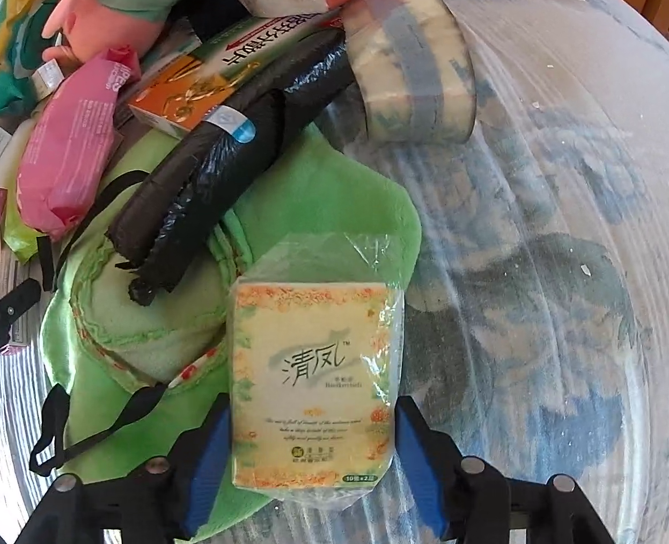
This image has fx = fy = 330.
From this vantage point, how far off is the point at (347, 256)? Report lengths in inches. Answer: Its depth is about 4.9 in.
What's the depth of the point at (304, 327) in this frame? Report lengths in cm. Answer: Somewhere near 10.3 cm.
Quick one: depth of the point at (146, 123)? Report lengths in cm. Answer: It's 17.1 cm away.
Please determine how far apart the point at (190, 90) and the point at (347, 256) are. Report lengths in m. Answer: 0.130 m or so.
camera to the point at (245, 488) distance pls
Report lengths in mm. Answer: Roughly 92 mm.
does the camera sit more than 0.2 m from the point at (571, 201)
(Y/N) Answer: N
